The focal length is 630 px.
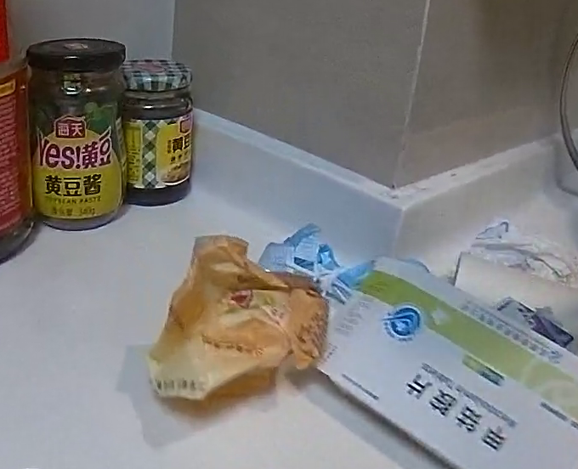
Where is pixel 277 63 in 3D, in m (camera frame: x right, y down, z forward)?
(-0.006, -0.122, 0.441)

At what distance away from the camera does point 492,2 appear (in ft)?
1.351

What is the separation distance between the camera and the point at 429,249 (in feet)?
1.456

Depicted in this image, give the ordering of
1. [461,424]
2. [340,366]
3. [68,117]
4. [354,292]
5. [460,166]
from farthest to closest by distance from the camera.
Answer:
[460,166] → [68,117] → [354,292] → [340,366] → [461,424]

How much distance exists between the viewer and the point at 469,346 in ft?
0.912

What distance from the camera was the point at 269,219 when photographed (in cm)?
46.6

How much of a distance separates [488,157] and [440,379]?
287mm

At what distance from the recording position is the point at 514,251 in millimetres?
433

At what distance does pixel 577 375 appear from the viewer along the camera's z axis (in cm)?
25.3

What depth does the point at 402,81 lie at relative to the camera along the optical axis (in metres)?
0.379

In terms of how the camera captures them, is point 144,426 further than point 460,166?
No

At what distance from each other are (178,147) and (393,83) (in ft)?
0.551

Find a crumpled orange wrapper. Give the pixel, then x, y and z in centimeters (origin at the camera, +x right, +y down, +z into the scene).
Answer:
(234, 333), at (-2.2, 4.0, 25.6)

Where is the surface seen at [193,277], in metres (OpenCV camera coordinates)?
(-0.039, 0.017, 0.256)

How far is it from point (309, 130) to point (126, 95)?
13.1 centimetres

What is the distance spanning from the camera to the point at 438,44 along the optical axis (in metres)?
0.377

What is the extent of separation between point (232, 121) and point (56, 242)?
16.5 centimetres

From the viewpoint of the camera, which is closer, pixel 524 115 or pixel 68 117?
pixel 68 117
